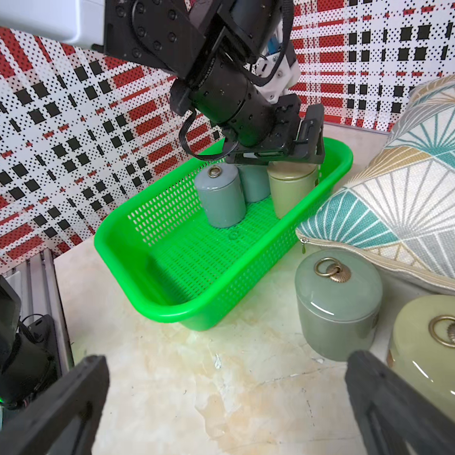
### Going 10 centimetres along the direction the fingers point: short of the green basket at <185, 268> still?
yes

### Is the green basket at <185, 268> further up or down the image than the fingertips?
up

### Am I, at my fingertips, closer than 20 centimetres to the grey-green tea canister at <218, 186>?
no

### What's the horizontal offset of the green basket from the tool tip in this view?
left: 6.6 centimetres

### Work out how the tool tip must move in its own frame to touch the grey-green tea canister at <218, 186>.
left: 1.0 centimetres; down: 4.5 centimetres; forward: 34.1 centimetres

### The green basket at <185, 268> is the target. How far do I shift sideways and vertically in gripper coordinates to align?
left: 6.6 centimetres; down: 16.4 centimetres

